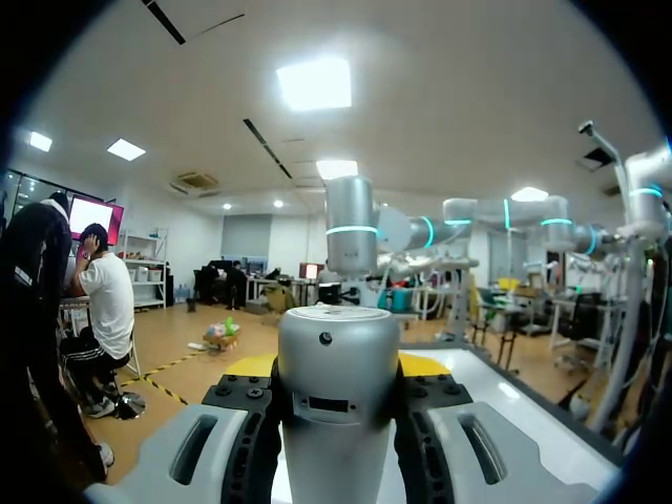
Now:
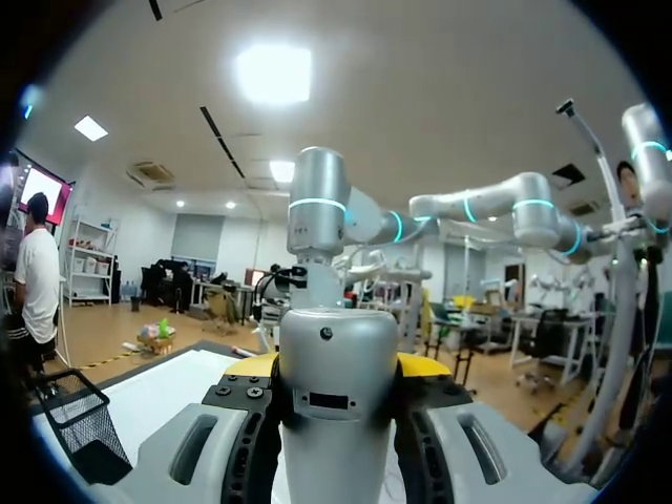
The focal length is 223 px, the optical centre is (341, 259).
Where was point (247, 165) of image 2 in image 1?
[293, 167]
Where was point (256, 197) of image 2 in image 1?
[304, 195]
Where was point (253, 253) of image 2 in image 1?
[304, 247]
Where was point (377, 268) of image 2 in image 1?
[433, 261]
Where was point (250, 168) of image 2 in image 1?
[297, 169]
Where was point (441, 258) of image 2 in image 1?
[485, 242]
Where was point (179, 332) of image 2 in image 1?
[242, 328]
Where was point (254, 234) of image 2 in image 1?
[304, 229]
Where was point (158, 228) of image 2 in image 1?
[205, 231]
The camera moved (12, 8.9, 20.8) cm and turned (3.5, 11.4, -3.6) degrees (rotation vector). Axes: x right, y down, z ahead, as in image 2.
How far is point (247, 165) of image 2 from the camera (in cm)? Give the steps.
Same point in image 1: (293, 167)
Lens distortion: too large to triangulate
Estimated depth ~ 293.0 cm
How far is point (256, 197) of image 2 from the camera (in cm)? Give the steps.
Same point in image 1: (304, 195)
Lens distortion: too large to triangulate
Estimated depth ~ 400.2 cm
